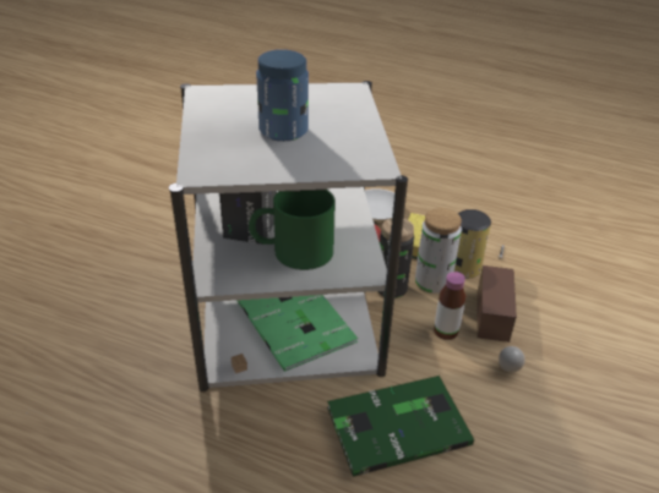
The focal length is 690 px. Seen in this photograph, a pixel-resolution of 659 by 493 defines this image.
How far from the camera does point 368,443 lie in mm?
988

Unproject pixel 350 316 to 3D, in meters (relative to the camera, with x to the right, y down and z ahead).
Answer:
(0.038, 0.122, 1.200)

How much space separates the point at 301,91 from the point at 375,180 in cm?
15.4

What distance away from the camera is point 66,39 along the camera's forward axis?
2135 mm

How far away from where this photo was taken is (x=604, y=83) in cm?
201.6

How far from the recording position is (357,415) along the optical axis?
1028 millimetres

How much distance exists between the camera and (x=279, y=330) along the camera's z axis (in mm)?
1155

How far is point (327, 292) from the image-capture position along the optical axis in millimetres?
988

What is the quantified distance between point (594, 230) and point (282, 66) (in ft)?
2.802

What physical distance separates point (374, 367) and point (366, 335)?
0.236 feet

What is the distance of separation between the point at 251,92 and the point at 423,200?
1.870 feet

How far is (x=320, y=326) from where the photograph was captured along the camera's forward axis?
1.166 metres

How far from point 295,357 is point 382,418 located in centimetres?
17.7

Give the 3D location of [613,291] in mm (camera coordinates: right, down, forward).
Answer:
(537, 86, 1284)

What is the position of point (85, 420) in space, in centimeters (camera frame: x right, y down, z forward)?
(-36.1, 25.7, 103.0)

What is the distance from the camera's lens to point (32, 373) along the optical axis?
43.26 inches

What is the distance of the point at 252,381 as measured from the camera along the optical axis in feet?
3.561

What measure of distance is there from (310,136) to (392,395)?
16.33 inches
